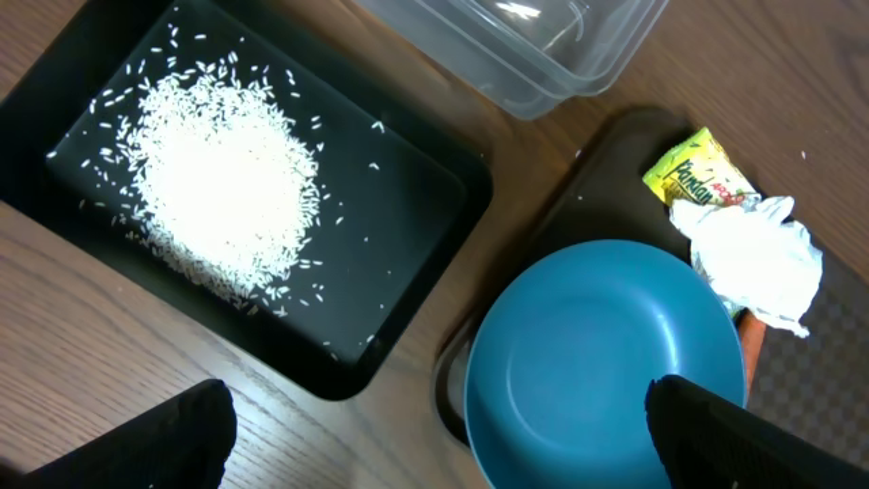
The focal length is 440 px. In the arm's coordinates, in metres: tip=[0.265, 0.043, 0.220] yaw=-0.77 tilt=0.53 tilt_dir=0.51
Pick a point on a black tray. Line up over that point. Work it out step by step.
Black tray: at (409, 205)
Spot straight below the gripper: (383, 305)
Offset right in the image ~ 0.017 m
Offset up in the image ~ 0.073 m
Image right, in the arm's axes = (cos(yaw), sin(yaw)) = (cos(-0.77), sin(-0.77)) = (0.718, -0.696)
Image up, in the arm's axes = (-sin(yaw), cos(yaw)) = (0.696, 0.718)
Move = offset right * image right + offset up * image up = 0.017 * (0.718, -0.696) + 0.073 * (0.696, 0.718) = (0.063, 0.041) m
Target = tip + move = (0.265, 0.043) + (0.063, 0.041) = (0.328, 0.084) m
Distance to move = sqrt(0.063**2 + 0.041**2) = 0.075 m
Lined up before the move (within 0.02 m)? 0.075 >= 0.02, so no
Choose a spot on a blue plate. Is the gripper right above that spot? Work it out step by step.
Blue plate: at (607, 319)
Spot straight below the gripper: (383, 305)
Offset right in the image ~ 0.172 m
Offset up in the image ~ -0.011 m
Image right, in the arm's axes = (cos(yaw), sin(yaw)) = (cos(-0.77), sin(-0.77)) = (0.718, -0.696)
Image up, in the arm's axes = (-sin(yaw), cos(yaw)) = (0.696, 0.718)
Move = offset right * image right + offset up * image up = 0.172 * (0.718, -0.696) + (-0.011) * (0.696, 0.718) = (0.116, -0.128) m
Target = tip + move = (0.265, 0.043) + (0.116, -0.128) = (0.381, -0.085) m
Distance to move = sqrt(0.116**2 + (-0.128)**2) = 0.173 m
Lined up (within 0.02 m)? 0.173 >= 0.02, so no
